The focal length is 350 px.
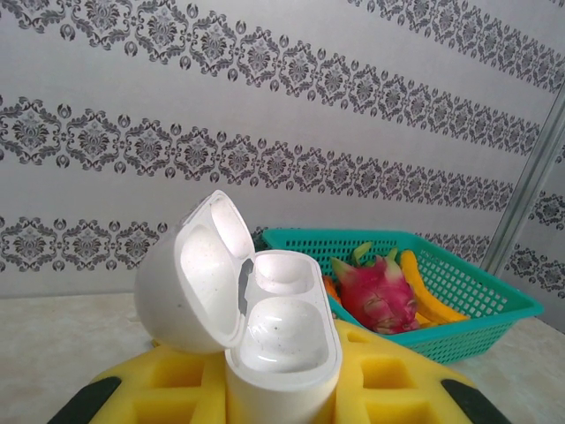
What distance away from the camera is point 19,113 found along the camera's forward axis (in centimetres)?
35.7

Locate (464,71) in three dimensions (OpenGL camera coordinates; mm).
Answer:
(328, 251, -600)

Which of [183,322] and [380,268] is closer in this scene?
[183,322]

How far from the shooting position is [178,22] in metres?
0.389

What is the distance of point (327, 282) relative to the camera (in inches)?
20.28

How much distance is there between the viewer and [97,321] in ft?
1.355

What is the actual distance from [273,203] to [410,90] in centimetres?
29.3

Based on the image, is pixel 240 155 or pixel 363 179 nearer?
pixel 240 155

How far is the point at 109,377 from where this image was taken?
6.3 cm

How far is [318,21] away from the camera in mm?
457

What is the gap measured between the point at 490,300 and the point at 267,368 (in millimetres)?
599

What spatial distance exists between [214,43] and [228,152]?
0.439 ft

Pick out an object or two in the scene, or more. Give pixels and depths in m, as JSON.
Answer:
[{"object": "charging case", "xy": [282, 345], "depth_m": 0.067}]

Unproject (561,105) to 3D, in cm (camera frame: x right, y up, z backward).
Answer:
(60.7, 23.3, -73.4)

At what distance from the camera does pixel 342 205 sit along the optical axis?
593 mm

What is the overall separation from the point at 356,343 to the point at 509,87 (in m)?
0.781

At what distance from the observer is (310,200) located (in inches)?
22.08

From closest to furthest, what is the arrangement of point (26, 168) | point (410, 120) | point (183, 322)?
point (183, 322) → point (26, 168) → point (410, 120)
